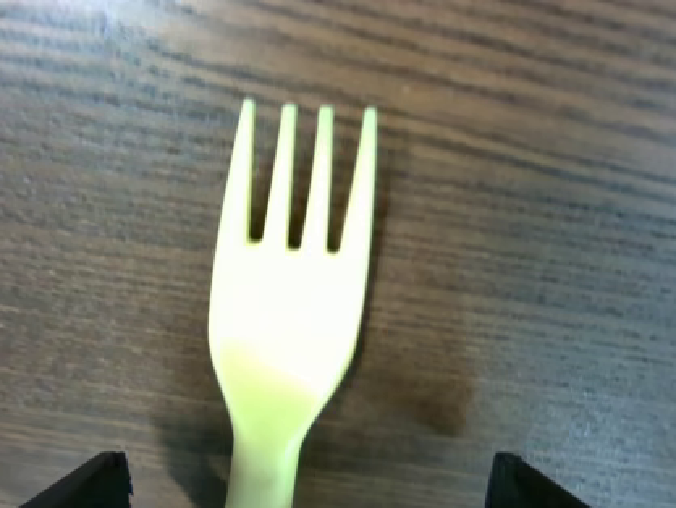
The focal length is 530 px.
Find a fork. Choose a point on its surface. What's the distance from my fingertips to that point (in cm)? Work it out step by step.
Where the fingertips would meet: at (306, 477), depth: about 9.5 cm
Fork: at (287, 292), depth: about 8.8 cm
Forward = object depth - fingertip depth = 8.8 - 9.5 = -0.7 cm
Right of the fingertips: about -0.3 cm
Down from the fingertips: about -3.4 cm
Total distance = sqrt(forward^2 + right^2 + down^2) = sqrt((-0.7)^2 + (-0.3)^2 + (-3.4)^2) = 3.5 cm
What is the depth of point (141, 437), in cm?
11.2
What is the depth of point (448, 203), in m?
0.087
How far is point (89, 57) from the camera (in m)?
0.080
